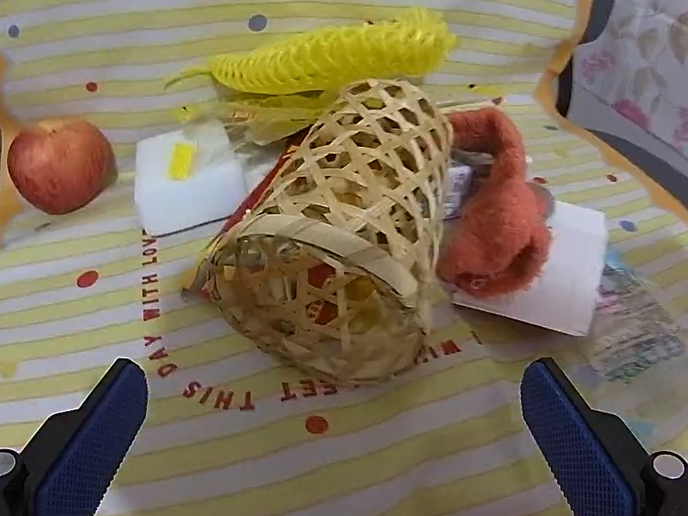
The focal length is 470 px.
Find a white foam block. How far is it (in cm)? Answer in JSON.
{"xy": [186, 184], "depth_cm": 27.1}
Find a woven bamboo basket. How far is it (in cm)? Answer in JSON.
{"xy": [343, 233], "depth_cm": 14.5}
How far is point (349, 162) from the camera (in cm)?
17.4
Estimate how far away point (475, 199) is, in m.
0.261
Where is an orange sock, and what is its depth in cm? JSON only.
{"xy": [496, 203], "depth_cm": 23.1}
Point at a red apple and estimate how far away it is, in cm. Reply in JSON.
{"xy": [60, 176], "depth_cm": 28.6}
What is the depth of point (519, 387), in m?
0.207
